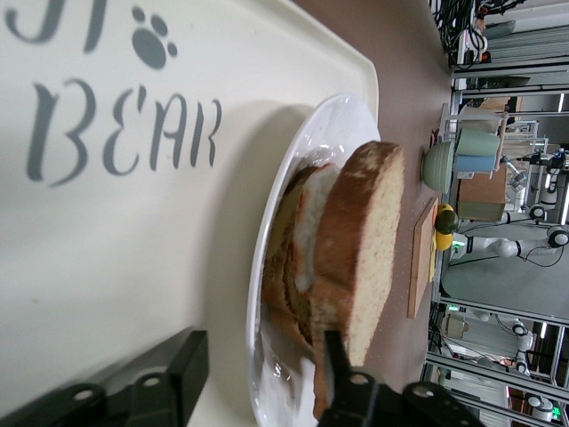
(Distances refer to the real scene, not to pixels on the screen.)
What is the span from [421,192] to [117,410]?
30.76 inches

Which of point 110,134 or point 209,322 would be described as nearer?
point 110,134

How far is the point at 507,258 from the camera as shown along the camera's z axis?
2519 mm

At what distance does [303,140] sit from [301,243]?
54 millimetres

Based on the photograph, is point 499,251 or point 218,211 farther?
point 499,251

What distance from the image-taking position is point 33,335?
9.6 centimetres

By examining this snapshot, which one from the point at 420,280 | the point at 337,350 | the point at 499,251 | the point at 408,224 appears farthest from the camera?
the point at 499,251

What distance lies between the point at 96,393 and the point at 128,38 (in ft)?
0.375

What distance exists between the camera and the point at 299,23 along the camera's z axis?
204 mm

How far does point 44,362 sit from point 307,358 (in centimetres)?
13.7

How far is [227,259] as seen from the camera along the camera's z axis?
0.563 ft

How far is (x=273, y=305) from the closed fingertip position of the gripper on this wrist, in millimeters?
20

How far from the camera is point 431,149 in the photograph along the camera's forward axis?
0.744 m

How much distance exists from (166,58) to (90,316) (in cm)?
9.4

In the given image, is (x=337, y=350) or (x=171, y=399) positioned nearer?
(x=171, y=399)

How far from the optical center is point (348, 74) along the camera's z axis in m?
0.292

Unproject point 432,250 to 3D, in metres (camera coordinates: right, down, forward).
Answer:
(0.451, 0.102, 1.065)

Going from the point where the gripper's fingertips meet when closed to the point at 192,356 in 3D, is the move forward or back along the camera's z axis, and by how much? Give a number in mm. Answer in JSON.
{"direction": "back", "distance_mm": 27}

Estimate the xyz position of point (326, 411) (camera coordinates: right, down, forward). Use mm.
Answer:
(11, 52, 92)

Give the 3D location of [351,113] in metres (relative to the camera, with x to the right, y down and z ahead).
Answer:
(0.043, -0.069, 0.228)

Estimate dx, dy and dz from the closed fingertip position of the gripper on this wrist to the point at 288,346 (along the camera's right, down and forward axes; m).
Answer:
(0.011, 0.011, 0.031)

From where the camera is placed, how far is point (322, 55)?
24.3cm

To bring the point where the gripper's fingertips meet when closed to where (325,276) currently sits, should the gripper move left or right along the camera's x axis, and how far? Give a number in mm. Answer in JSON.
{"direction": "right", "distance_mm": 27}

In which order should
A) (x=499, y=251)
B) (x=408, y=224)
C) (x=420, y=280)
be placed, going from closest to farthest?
(x=408, y=224) < (x=420, y=280) < (x=499, y=251)

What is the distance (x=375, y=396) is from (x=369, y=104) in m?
0.301

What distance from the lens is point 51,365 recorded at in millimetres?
101

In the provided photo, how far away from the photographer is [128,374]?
0.415ft
